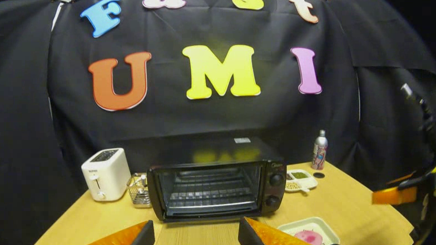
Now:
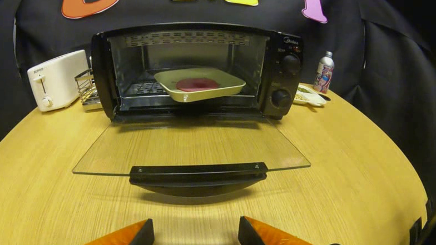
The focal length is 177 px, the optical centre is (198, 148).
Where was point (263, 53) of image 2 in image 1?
[258, 176]
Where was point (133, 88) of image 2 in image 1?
[172, 195]
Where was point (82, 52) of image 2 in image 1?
[122, 152]
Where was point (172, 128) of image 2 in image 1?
[201, 225]
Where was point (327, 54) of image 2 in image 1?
[321, 134]
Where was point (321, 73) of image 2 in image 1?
[316, 153]
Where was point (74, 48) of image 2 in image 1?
[112, 142]
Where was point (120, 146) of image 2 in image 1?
[168, 238]
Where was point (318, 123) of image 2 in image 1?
[306, 207]
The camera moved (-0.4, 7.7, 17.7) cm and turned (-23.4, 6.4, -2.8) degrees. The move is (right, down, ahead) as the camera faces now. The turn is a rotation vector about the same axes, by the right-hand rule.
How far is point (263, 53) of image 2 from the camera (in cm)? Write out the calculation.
Match in image 1: (258, 176)
Lens distortion: too large to triangulate
Depth ≈ 21.7 cm
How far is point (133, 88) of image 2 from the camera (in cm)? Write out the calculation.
Match in image 1: (172, 195)
Lens distortion: too large to triangulate
Depth ≈ 30.3 cm
